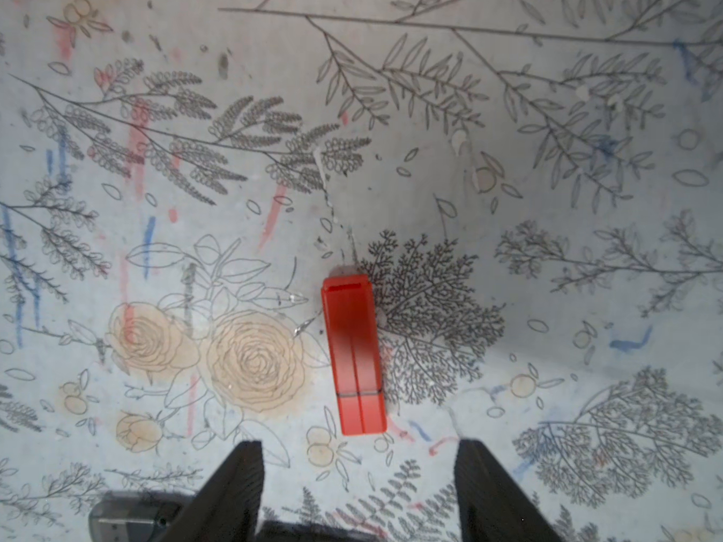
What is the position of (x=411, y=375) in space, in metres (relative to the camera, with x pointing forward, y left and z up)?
(0.136, -0.019, -0.036)

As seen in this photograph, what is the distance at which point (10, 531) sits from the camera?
0.533 feet

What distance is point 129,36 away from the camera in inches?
4.22

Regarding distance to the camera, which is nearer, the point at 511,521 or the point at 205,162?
the point at 511,521

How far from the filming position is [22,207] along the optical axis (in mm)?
123

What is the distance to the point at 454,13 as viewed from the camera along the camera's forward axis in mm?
103

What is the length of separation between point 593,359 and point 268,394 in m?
0.12

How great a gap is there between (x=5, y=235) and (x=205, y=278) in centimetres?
7.2

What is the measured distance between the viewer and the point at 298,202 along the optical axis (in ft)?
0.39

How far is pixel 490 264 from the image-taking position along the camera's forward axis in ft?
0.41

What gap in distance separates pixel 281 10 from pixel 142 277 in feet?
0.31

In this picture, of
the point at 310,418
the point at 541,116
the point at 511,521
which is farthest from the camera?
the point at 310,418

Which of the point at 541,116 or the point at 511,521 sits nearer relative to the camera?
the point at 511,521

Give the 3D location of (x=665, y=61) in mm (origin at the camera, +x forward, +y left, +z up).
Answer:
(105, -90, 58)

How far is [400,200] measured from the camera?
0.12 m

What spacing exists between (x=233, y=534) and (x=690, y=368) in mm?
156

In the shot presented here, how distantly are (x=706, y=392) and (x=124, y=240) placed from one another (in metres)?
0.22

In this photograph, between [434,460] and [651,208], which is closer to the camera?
[651,208]

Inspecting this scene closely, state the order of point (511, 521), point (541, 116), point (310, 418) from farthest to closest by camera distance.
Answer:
point (310, 418)
point (541, 116)
point (511, 521)

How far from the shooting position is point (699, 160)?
112 mm

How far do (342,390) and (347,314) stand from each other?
27 millimetres

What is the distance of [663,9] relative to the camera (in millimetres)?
101

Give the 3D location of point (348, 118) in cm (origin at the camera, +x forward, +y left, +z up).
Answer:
(11.2, 0.4, 4.5)
